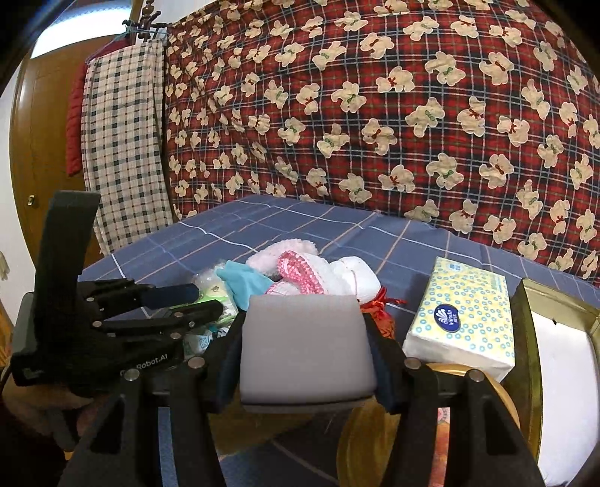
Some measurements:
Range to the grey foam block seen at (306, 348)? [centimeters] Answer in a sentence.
That's 9.0 cm.
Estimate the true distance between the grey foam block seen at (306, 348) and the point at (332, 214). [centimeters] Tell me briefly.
42.3 cm or so.
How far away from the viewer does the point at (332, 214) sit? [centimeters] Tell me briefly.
48.7 cm from the camera.
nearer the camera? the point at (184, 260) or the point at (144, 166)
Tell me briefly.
Looks like the point at (184, 260).
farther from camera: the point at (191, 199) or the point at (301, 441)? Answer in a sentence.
It's the point at (191, 199).
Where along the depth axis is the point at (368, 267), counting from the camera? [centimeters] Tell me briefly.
Depth: 21.0 cm.
